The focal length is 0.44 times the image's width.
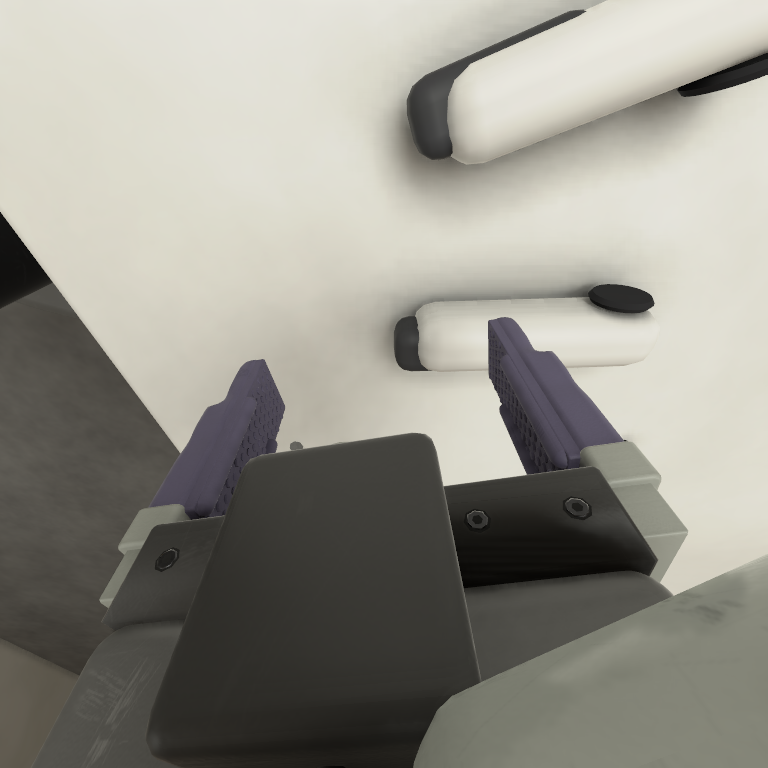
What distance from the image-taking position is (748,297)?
0.264 metres

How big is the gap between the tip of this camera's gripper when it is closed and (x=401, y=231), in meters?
0.116

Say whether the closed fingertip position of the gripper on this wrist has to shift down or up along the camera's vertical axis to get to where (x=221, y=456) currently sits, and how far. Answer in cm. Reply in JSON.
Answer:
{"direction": "down", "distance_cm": 3.0}

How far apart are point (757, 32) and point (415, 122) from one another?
0.451ft

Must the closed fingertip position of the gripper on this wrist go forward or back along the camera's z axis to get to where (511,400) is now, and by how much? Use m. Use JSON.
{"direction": "back", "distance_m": 0.032}

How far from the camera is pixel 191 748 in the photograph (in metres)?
0.031

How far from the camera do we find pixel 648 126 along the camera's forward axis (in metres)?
0.201

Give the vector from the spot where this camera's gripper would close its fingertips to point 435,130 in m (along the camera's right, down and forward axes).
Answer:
(0.026, -0.109, 0.006)

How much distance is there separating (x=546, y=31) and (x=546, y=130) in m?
0.034

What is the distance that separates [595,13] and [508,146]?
0.051m

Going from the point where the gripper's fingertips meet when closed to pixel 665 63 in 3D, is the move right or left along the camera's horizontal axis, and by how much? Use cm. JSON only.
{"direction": "right", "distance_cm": 11.8}

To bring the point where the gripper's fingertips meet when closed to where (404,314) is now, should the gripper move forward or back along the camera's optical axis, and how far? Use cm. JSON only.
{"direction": "forward", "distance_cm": 10.6}

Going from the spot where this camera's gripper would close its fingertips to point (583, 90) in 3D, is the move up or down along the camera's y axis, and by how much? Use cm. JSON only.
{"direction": "up", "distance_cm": 11.6}

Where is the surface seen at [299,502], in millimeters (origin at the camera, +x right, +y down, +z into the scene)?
(-12, 16, 49)

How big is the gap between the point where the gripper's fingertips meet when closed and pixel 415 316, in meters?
0.098

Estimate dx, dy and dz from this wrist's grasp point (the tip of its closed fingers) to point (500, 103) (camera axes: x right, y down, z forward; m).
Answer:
(0.052, -0.111, -0.006)

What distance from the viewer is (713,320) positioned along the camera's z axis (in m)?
0.274

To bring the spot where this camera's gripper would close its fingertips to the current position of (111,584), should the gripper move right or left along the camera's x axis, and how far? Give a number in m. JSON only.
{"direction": "left", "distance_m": 0.059}

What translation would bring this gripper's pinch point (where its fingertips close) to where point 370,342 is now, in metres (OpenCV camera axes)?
(-0.008, -0.024, 0.119)

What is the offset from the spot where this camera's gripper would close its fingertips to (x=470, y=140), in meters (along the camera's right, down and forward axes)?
(0.041, -0.102, 0.004)
